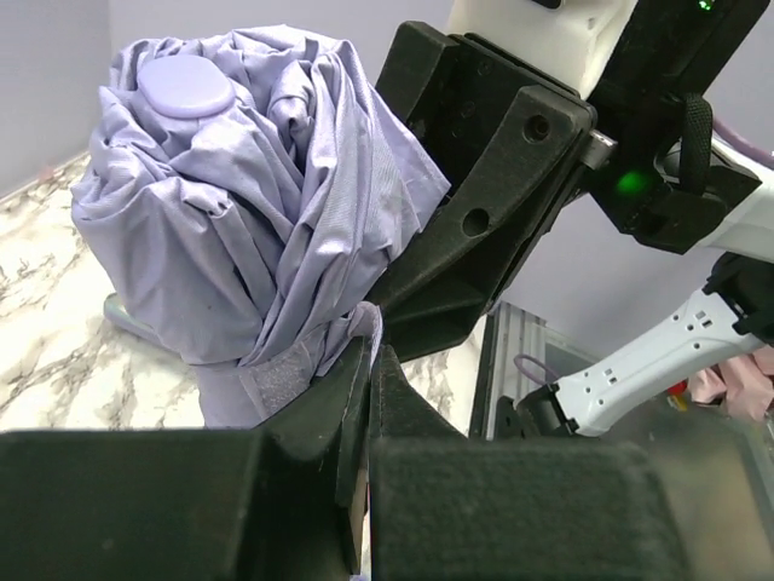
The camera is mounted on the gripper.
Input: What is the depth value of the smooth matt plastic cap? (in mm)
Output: 84
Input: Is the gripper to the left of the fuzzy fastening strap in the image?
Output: No.
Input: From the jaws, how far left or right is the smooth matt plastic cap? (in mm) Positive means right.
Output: -30
